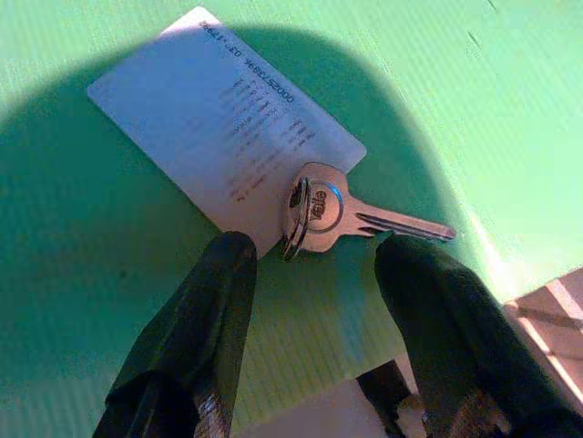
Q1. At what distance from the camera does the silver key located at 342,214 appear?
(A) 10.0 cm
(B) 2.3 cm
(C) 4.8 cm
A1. A

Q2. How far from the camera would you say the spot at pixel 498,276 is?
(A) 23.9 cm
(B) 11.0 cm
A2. B

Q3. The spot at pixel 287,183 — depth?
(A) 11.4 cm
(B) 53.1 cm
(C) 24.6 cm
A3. A

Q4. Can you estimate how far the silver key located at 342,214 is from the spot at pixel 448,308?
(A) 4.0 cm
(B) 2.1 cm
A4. A

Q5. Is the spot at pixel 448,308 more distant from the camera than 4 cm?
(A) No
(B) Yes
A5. B

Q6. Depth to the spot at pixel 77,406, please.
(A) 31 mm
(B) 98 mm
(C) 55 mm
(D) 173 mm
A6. B

